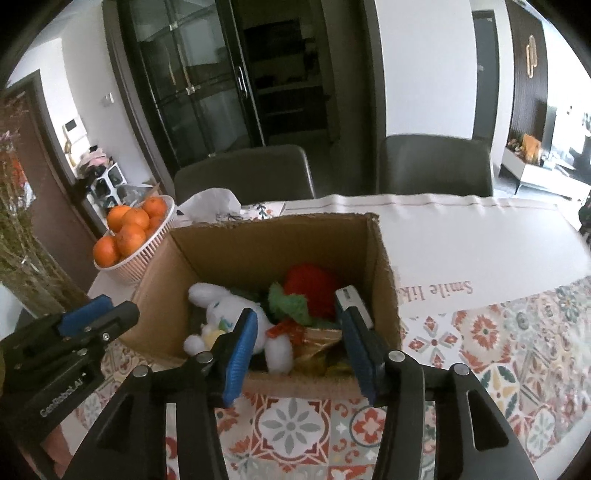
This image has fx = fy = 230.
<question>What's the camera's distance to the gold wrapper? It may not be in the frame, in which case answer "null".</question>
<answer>approximately 0.223 metres</answer>
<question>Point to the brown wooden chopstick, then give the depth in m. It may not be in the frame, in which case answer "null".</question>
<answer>null</answer>
